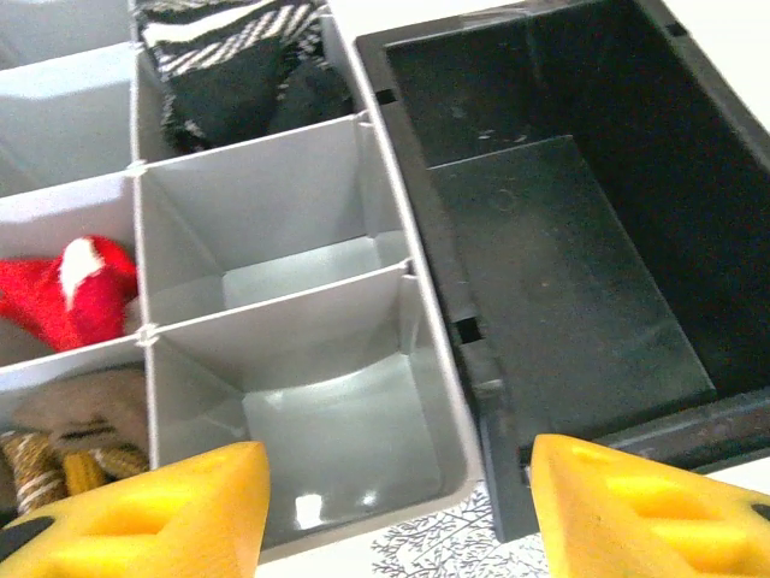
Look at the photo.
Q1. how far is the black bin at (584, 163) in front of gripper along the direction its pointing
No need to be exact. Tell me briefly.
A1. The approach-axis offset between the TCP and the black bin at (584, 163) is 18 centimetres.

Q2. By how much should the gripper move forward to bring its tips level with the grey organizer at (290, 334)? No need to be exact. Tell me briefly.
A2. To be level with the grey organizer at (290, 334), the gripper must still advance 6 centimetres.

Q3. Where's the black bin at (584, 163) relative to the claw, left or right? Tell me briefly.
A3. To bring the tool in line with the black bin at (584, 163), nudge it right.

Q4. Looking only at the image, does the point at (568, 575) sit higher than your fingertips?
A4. No.

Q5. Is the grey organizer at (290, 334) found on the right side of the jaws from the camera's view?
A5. No.

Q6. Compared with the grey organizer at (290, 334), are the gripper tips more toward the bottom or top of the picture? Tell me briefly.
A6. The gripper tips are closer to the bottom edge than the grey organizer at (290, 334).

